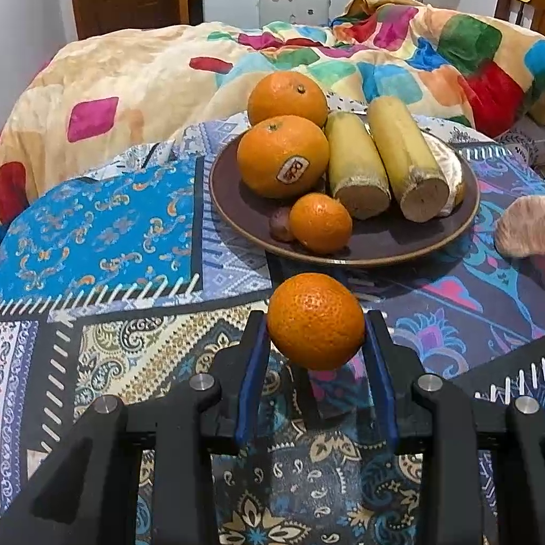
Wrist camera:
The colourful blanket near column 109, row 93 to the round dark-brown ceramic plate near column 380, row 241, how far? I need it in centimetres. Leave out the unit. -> 51.0
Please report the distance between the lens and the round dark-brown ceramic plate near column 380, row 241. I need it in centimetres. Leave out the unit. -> 19.4
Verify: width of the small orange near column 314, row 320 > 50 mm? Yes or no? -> no
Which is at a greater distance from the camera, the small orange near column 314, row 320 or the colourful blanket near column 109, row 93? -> colourful blanket
